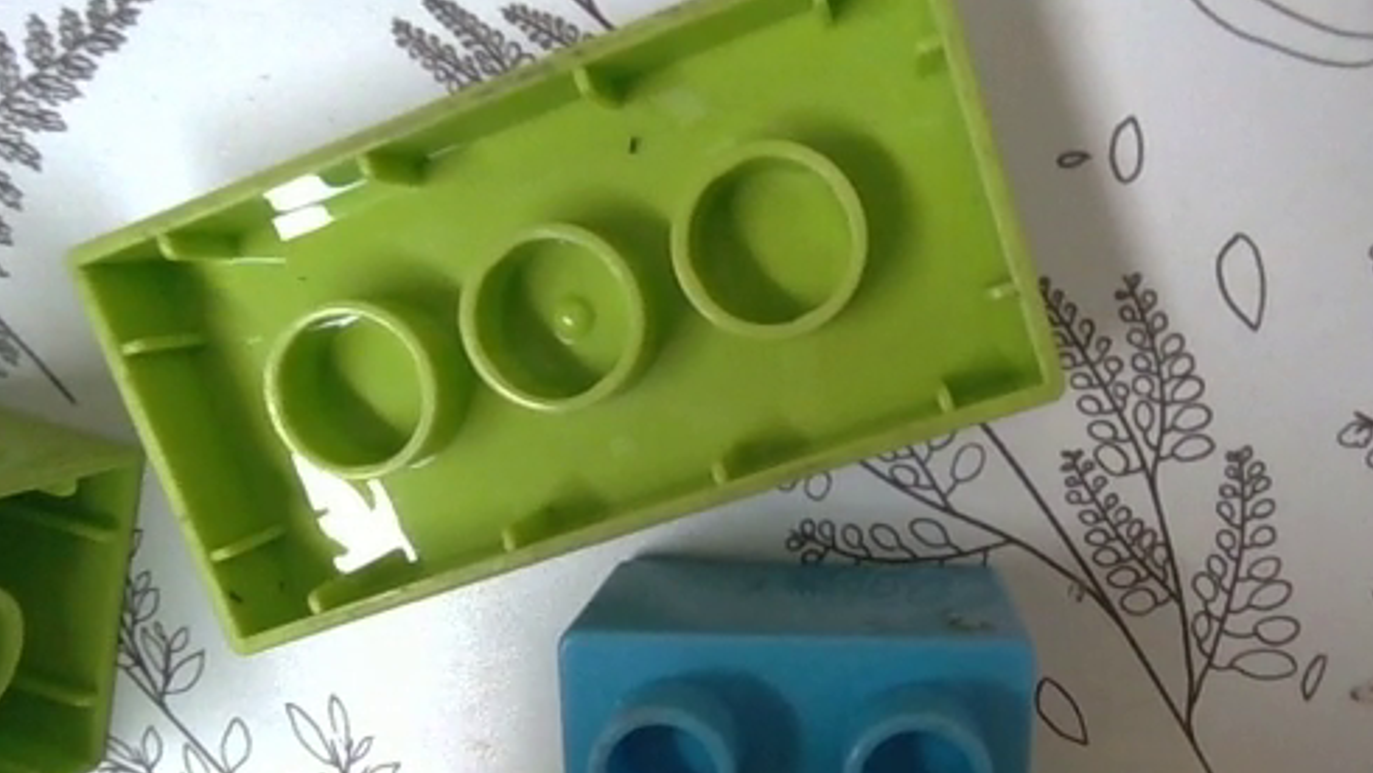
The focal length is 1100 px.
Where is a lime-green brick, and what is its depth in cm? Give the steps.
Pixel: (696, 261)
Edge pixels: (498, 83), (638, 526)
Apparent size = √((638 − 498)² + (526 − 83)²) = 465 px
Real size ≈ 3.2 cm
Distance from the camera = focal length × real size / apparent size = 1100 × 3.2 / 465 = 7.6 cm
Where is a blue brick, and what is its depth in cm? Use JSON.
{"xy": [797, 737], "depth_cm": 7.3}
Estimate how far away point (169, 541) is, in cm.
9.6
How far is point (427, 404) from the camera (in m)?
0.078
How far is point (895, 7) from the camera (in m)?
0.074
